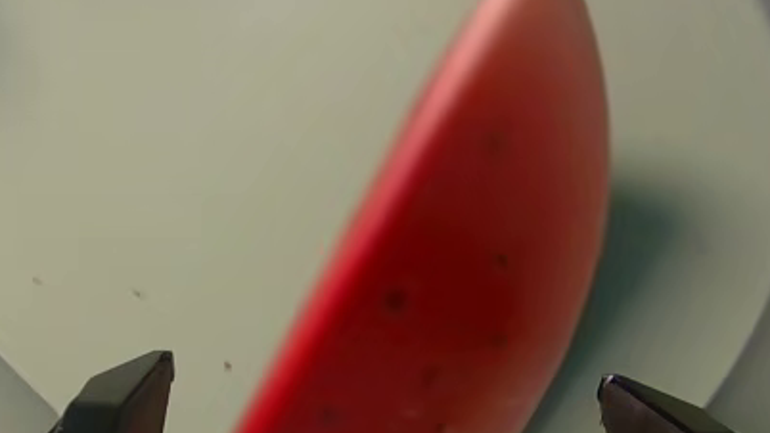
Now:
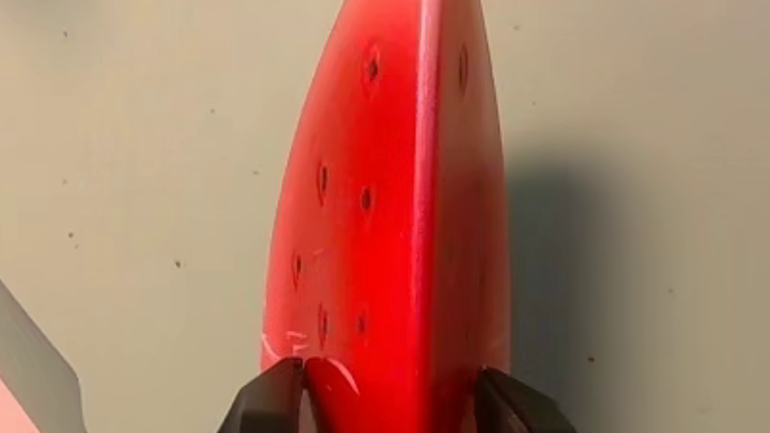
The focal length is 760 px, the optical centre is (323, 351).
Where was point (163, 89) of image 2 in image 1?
[101, 130]
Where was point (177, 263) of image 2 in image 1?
[134, 295]
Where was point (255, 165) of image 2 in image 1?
[194, 191]
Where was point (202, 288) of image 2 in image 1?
[159, 316]
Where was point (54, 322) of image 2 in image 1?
[28, 368]
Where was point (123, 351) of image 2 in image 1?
hidden
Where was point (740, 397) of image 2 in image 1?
[677, 355]
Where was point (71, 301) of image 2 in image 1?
[41, 345]
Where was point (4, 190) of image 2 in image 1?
out of view
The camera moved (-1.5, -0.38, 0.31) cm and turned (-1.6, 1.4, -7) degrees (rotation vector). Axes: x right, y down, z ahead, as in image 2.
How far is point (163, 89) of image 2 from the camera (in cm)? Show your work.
Match in image 1: (101, 130)
Lens distortion: small
Without the rotation = (101, 130) rotated by (1.6, -1.4, 7) degrees = (109, 78)
Shift in x = 109 - 163 = -54 px
Pixels from centre = 109 - 323 = -214 px
Depth = (focal length · move right - pixels from centre · move ahead) / shift = (760 · (-1.5) - (-214) · 0.31) / (-54) = (-1140 - (-66.34)) / (-54) = -1073.66 / (-54) = 19.9 cm
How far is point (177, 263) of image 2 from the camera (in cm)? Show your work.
Match in image 1: (134, 295)
Lens distortion: small
Without the rotation = (134, 295) rotated by (1.6, -1.4, 7) degrees = (123, 249)
Shift in x = 123 - 177 = -54 px
Pixels from centre = 123 - 323 = -200 px
Depth = (focal length · move right - pixels from centre · move ahead) / shift = (760 · (-1.5) - (-200) · 0.31) / (-54) = (-1140 - (-62)) / (-54) = -1078 / (-54) = 20.0 cm
